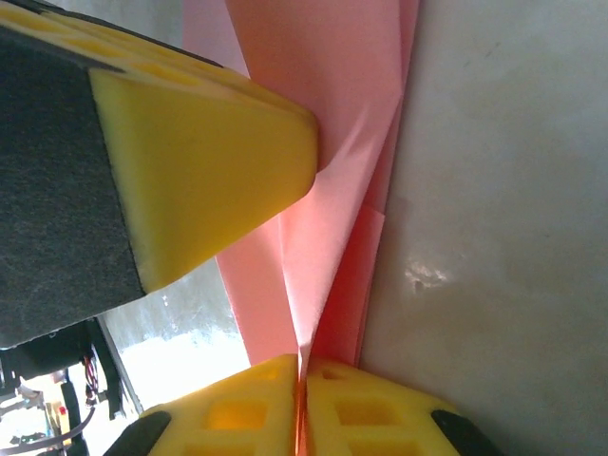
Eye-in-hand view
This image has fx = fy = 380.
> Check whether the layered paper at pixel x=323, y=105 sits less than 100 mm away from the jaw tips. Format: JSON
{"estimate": true}
